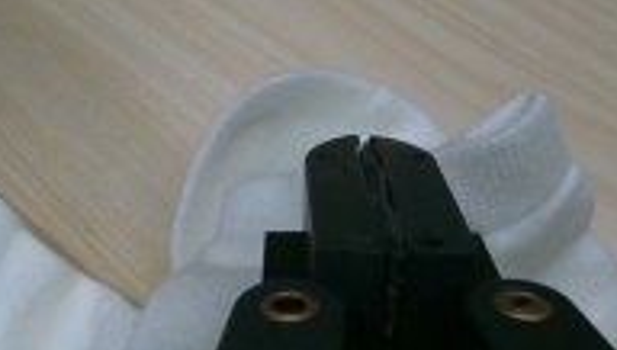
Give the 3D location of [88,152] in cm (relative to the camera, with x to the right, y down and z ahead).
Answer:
(-5.6, -0.6, 17.8)

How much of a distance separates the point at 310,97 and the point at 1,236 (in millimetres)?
77

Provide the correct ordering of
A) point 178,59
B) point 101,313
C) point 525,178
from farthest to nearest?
1. point 178,59
2. point 101,313
3. point 525,178

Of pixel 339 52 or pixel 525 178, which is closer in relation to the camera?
pixel 525 178

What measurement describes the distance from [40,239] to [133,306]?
0.105ft

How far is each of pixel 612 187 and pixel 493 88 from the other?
41 mm

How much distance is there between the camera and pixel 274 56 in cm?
19.6

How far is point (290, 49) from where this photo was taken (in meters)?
0.198

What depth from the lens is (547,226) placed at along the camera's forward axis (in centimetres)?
12.5

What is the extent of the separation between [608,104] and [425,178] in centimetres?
12.2

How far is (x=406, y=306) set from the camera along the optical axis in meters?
0.077

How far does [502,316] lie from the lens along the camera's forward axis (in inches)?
2.75

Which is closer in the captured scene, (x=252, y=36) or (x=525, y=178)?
(x=525, y=178)

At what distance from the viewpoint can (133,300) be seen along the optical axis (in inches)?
6.23

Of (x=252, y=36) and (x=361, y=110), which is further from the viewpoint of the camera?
(x=252, y=36)

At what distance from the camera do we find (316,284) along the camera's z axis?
7.4 centimetres

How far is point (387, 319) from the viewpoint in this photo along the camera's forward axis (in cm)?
8.0

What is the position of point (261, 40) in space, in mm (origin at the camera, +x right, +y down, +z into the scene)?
(-13, -39, 199)

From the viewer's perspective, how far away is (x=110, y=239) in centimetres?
16.6

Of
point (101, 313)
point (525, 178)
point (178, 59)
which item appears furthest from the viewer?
point (178, 59)

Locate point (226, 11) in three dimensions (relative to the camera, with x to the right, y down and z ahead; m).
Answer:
(-0.024, -0.048, 0.203)

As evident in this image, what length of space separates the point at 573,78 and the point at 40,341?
15.3cm
